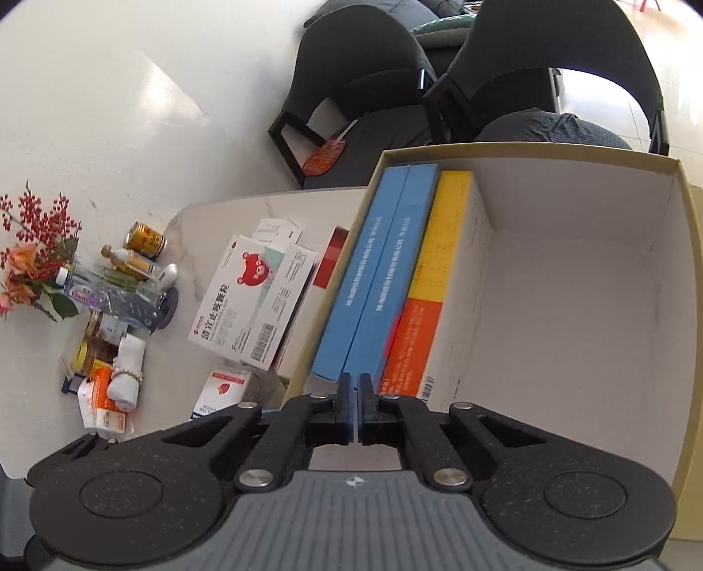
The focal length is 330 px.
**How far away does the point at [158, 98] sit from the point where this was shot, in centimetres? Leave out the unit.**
64.1

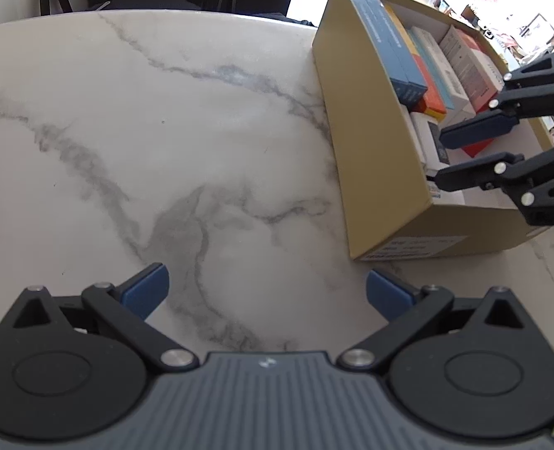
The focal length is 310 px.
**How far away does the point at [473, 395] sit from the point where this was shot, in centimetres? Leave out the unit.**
4.5

